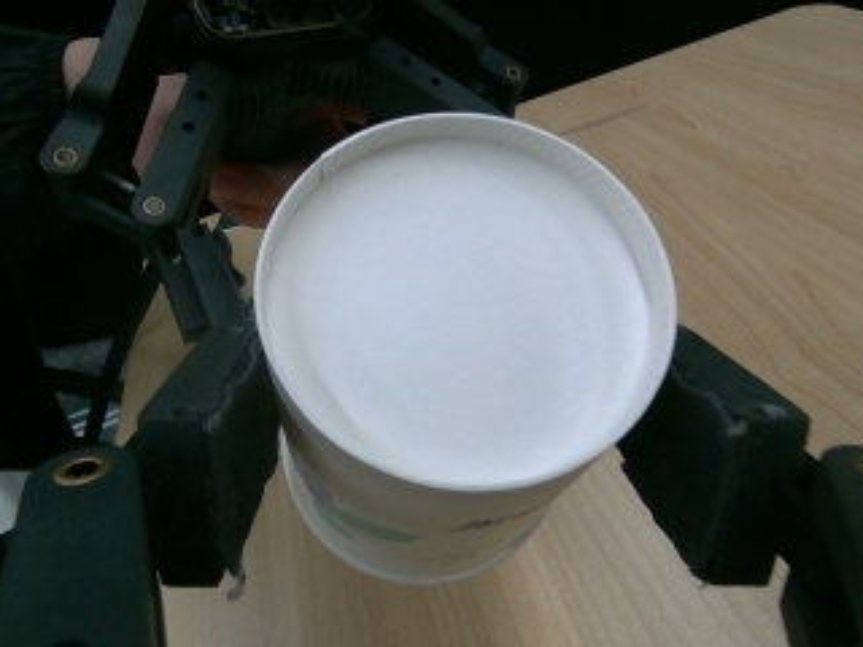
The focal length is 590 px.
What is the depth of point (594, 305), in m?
0.083
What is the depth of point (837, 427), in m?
0.219
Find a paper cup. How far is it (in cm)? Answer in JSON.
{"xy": [465, 287], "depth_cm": 8.4}
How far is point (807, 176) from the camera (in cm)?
32.9
